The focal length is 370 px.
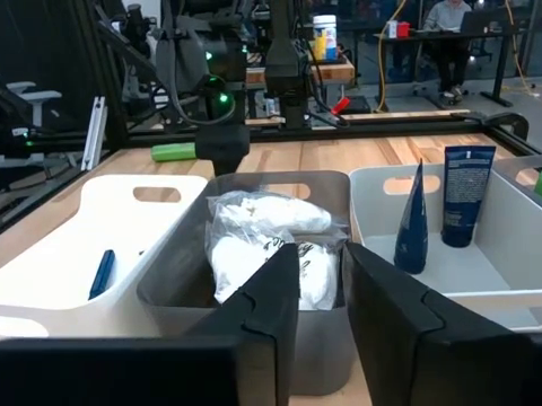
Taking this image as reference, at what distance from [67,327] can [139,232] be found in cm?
18.6

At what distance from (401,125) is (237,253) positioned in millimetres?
575

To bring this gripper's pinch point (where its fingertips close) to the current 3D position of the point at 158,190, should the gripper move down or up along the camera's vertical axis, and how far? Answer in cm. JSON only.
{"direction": "up", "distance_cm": 3.2}

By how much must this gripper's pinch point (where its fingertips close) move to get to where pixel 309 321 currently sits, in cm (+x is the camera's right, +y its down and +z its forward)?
(0.4, 4.5, 8.6)

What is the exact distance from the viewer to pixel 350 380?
24.6 centimetres

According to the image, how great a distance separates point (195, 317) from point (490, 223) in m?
0.282

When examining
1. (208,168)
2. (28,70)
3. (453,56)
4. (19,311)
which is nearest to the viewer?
(19,311)

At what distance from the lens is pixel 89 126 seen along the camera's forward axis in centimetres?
72.8

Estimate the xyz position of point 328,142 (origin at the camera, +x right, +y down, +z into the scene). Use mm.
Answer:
(111, -116, 704)

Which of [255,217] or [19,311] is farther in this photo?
[255,217]

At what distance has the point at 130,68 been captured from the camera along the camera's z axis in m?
0.733

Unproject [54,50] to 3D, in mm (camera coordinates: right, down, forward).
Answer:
(-1427, -1013, 2499)

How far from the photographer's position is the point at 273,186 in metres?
0.375

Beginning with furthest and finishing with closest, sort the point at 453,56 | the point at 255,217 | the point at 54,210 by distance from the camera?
the point at 453,56 → the point at 54,210 → the point at 255,217

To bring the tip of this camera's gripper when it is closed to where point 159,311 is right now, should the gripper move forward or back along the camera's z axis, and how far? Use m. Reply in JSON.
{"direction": "forward", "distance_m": 0.105}

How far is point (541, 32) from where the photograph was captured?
410.4 centimetres

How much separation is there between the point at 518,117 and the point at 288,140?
16.78 inches

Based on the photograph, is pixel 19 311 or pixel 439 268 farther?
pixel 439 268

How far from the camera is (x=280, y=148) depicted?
27.49 inches

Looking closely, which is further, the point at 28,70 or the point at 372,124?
the point at 28,70

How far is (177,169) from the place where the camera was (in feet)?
2.103

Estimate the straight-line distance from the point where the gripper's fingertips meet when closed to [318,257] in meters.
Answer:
0.161

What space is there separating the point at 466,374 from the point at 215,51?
0.405 m

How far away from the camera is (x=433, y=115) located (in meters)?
0.752

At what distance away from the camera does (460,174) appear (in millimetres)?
333

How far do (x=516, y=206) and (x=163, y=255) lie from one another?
0.289 meters

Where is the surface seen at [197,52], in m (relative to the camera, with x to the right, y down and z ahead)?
(-0.074, -0.153, 0.377)
